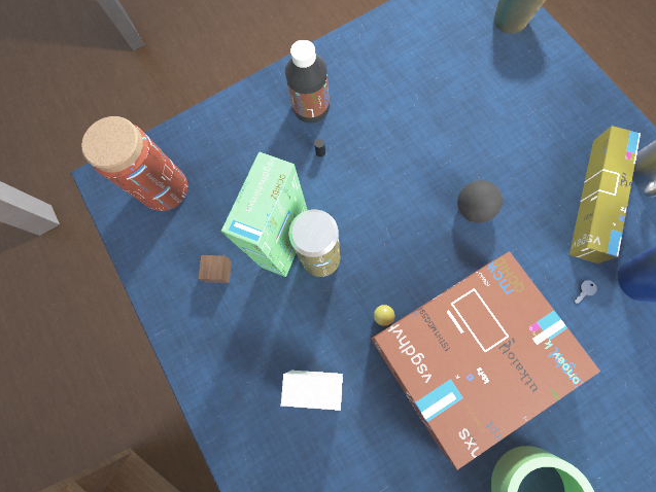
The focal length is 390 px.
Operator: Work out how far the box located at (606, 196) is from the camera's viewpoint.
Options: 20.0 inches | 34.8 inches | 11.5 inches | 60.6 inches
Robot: 20.0 inches
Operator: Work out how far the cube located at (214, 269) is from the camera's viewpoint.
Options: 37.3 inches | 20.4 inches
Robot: 20.4 inches
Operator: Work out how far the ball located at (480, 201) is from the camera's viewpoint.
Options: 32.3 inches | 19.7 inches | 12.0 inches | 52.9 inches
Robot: 19.7 inches
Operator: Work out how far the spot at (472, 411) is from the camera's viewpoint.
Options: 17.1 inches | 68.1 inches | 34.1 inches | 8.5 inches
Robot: 17.1 inches
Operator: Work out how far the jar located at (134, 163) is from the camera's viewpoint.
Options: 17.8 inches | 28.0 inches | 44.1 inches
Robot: 17.8 inches
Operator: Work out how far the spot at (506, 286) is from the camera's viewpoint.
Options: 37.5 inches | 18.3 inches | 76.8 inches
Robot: 18.3 inches
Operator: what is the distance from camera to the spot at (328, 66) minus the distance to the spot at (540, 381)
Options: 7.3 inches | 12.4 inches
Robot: 7.3 inches
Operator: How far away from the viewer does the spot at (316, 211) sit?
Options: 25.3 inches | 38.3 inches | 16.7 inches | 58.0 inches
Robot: 16.7 inches
